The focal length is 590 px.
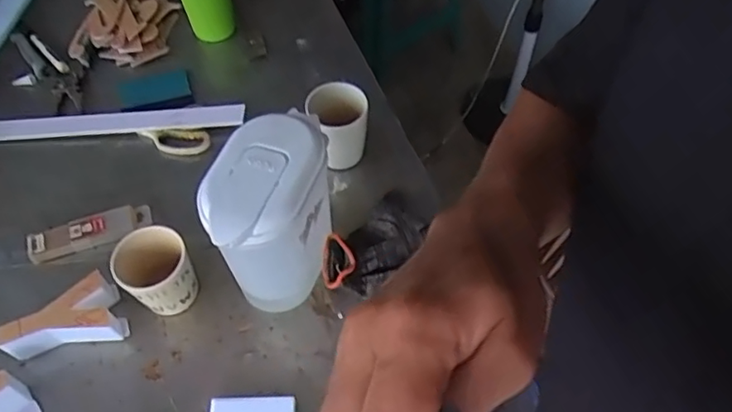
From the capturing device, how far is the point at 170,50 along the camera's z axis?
0.917 meters

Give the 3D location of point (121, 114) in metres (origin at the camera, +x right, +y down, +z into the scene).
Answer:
(-0.344, -0.129, 0.831)

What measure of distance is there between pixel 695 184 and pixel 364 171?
559 mm

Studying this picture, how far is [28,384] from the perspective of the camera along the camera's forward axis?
0.634 meters

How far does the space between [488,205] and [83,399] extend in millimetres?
537

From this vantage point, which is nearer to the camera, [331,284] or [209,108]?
[331,284]

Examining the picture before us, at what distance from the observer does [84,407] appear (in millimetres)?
620

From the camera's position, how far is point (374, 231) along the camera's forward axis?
0.704 meters

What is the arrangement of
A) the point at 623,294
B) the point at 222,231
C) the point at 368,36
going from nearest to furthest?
the point at 623,294
the point at 222,231
the point at 368,36

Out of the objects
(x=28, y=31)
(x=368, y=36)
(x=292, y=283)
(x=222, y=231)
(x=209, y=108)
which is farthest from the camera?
(x=368, y=36)

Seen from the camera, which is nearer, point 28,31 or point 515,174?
point 515,174

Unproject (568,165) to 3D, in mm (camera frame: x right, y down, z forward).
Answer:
(110, -22, 323)

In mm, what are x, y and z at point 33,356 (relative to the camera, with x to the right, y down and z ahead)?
(-368, 167, 654)

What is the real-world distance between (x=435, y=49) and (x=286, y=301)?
1.274 m

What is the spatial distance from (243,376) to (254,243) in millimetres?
191

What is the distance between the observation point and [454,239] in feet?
0.838

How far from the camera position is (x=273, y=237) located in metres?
0.519

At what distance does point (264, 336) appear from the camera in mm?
651

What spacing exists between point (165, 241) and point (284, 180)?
18.9 centimetres

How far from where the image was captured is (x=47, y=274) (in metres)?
0.717

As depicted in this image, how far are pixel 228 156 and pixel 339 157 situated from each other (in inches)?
8.43

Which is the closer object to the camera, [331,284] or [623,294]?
[623,294]

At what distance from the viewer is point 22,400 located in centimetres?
60.6
